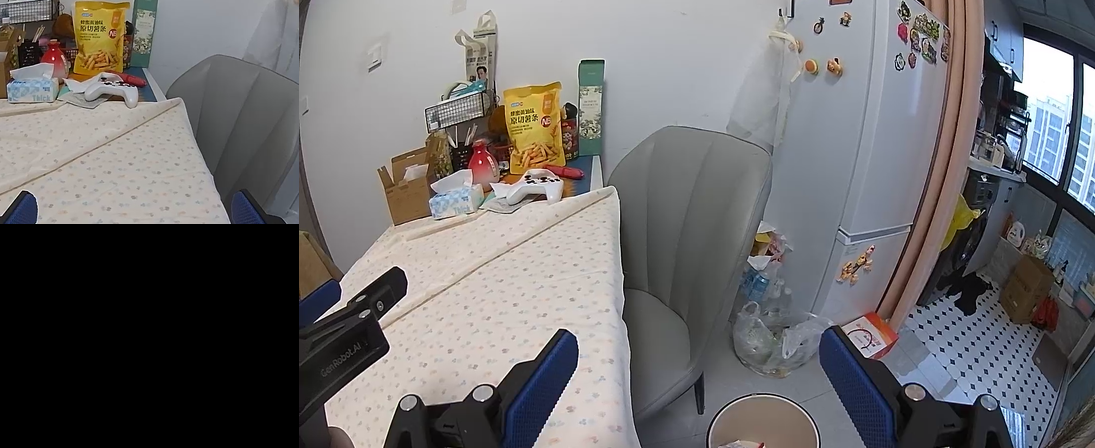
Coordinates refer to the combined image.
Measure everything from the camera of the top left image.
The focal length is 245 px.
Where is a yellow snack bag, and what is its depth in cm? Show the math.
Location: (99, 39)
Edge pixels: (75, 39), (123, 41)
Size in pixels = √((123 − 75)² + (41 − 39)²) = 48 px
Real size ≈ 17.9 cm
Depth = focal length × real size ÷ size in pixels = 245 × 17.9 ÷ 48 = 91.4 cm
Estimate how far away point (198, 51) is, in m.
1.13
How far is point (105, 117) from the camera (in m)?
0.56
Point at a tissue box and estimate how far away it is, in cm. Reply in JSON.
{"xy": [33, 90], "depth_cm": 62.4}
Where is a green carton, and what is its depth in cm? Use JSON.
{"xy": [144, 28], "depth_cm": 98.8}
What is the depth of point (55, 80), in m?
0.68
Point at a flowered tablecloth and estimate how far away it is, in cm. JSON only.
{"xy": [69, 187], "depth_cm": 38.4}
